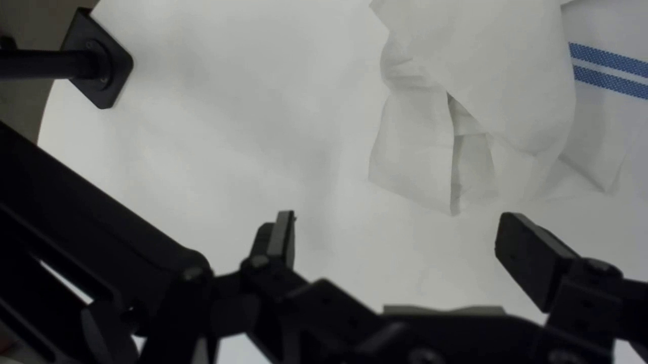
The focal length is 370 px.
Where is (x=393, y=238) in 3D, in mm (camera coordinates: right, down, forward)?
(72, 58, 385)

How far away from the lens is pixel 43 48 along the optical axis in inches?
54.11

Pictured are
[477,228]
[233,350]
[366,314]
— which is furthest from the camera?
[233,350]

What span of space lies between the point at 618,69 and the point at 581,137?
0.056 metres

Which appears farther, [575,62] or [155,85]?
[155,85]

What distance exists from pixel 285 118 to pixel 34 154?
0.703 feet

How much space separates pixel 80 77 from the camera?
41.8cm

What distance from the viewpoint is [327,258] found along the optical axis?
1.363ft

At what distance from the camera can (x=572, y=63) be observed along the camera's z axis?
0.961ft

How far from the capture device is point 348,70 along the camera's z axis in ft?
1.161

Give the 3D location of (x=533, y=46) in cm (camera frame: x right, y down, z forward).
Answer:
(15.6, -10.2, 27.7)

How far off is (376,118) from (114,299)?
26.1 cm

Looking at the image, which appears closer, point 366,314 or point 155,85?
point 366,314

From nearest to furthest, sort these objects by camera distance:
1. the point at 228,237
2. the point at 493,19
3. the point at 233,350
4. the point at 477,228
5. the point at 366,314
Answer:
the point at 366,314 < the point at 493,19 < the point at 477,228 < the point at 228,237 < the point at 233,350

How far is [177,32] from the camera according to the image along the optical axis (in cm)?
39.4

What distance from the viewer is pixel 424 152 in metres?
0.339

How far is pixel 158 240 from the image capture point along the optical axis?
0.225 metres

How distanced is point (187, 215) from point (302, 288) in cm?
39.7

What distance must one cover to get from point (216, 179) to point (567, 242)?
359mm

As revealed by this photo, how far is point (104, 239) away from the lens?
0.207 m

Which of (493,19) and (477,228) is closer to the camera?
(493,19)

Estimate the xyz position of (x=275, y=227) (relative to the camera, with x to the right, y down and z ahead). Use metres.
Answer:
(-0.019, 0.017, 0.140)

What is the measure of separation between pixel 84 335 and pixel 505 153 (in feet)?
1.045
